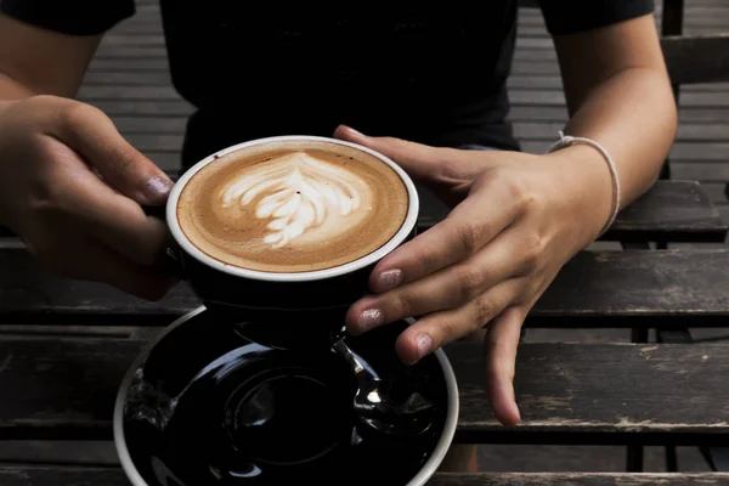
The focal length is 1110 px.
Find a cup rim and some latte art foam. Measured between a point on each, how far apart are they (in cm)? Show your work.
Cup rim: at (292, 276), depth ≈ 43.9 cm
Latte art foam: at (292, 207), depth ≈ 48.8 cm
Offset across the image ≈ 2.9 cm
Depth offset = 48.8 - 43.9 = 4.9 cm
Total distance = sqrt(offset across the image^2 + depth offset^2) = sqrt(2.9^2 + 4.9^2) = 5.7 cm
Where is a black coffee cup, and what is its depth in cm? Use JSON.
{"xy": [282, 287], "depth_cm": 43.8}
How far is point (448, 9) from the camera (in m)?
0.693
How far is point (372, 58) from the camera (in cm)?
70.4
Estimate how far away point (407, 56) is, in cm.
70.7
